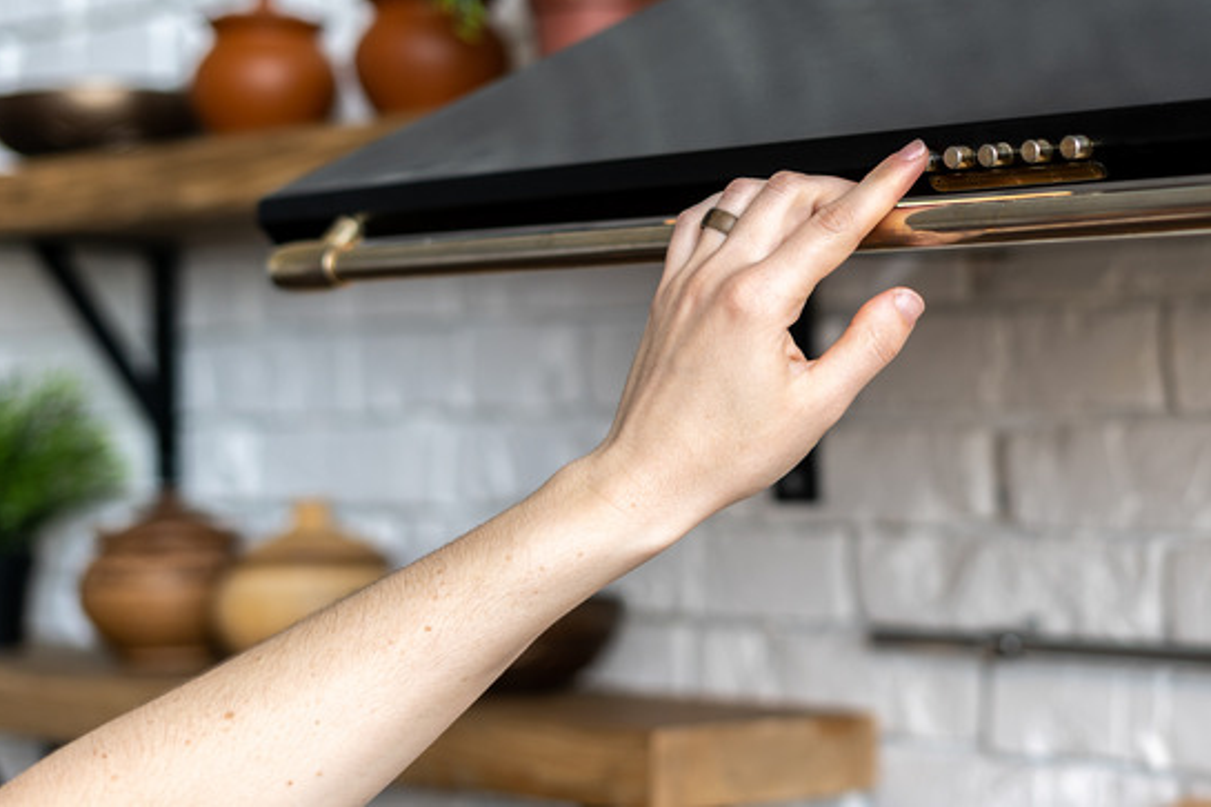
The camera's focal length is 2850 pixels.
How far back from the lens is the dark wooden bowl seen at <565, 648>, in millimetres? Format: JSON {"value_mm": 2035}
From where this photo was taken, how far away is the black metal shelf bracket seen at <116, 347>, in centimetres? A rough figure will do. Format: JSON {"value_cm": 236}
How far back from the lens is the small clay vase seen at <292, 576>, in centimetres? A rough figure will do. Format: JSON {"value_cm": 208}
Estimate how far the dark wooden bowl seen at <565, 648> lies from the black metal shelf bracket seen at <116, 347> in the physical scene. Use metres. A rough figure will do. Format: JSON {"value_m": 0.56}
